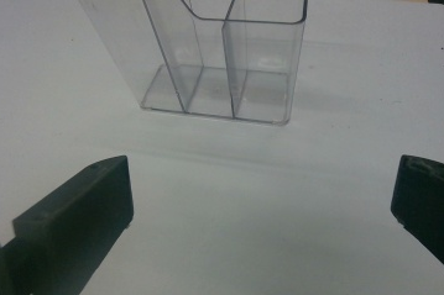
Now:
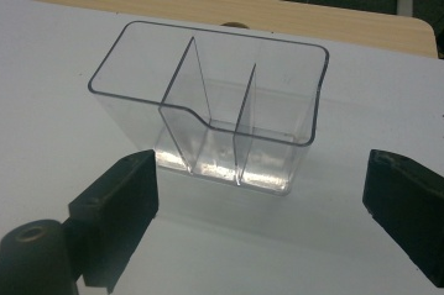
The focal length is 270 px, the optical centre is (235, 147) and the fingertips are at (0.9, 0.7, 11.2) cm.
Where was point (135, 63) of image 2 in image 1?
out of view
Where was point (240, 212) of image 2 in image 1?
[237, 144]
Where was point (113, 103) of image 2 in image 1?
[96, 1]
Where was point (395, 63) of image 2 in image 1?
[387, 9]
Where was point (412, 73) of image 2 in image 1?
[405, 16]
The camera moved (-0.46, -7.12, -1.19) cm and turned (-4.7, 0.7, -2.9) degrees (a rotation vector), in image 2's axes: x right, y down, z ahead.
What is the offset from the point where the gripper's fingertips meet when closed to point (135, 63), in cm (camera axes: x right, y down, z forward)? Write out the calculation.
Same point in image 1: out of view, so can't triangulate
Depth by eye ≈ 18.2 cm
Right of the camera = (x − centre x) × depth ÷ focal length = (135 − 235) × 18.2 ÷ 270 = -6.7 cm
Down from the camera = (y − centre y) × depth ÷ focal length = (63 − 147) × 18.2 ÷ 270 = -5.7 cm
Offset = (right, down, depth) − fingertips = (-6.7, -5.7, 18.2) − (0.9, 0.7, 11.2) = (-7.6, -6.4, 7.0) cm
Is that point where the fingertips would close? no
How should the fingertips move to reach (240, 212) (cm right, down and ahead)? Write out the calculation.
Same point in image 1: (237, 144)
Lens distortion: small
With the camera's turn undone = (237, 144) rotated by (4.7, -0.7, 2.9) degrees = (234, 122)
Shift in y = 122 − 212 = -90 px
Pixels from centre = 122 − 147 = -25 px
Depth = (focal length × move down − pixels from centre × move ahead) ÷ shift = (270 × (-7.12) − (-25) × (-1.19)) ÷ (-90) = (-1922.4 − 29.75) ÷ (-90) = -1952.15 ÷ (-90) = 21.7 cm
Right of the camera = (x − centre x) × depth ÷ focal length = (240 − 235) × 21.7 ÷ 270 = 0.4 cm
Down from the camera = (y − centre y) × depth ÷ focal length = (212 − 147) × 21.7 ÷ 270 = 5.2 cm
Offset = (right, down, depth) − fingertips = (0.4, 5.2, 21.7) − (0.9, 0.7, 11.2) = (-0.5, 4.5, 10.5) cm
Is that point where the fingertips would close? no
